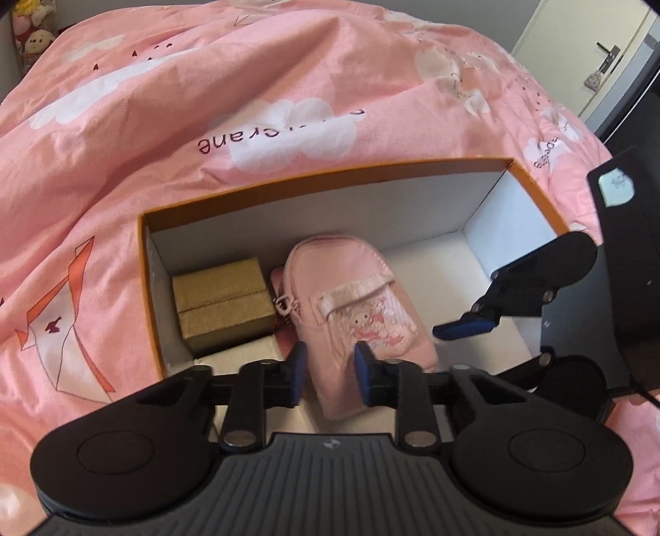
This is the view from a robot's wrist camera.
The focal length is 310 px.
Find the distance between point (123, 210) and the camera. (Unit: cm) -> I'd estimate 21.7cm.
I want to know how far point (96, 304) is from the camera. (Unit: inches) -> 7.4in.
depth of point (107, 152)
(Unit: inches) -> Its depth is about 8.2in.
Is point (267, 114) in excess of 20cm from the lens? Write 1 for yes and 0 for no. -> 1
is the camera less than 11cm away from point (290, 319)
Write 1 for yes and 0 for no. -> 0
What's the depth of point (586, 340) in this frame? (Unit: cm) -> 11.1cm or so.
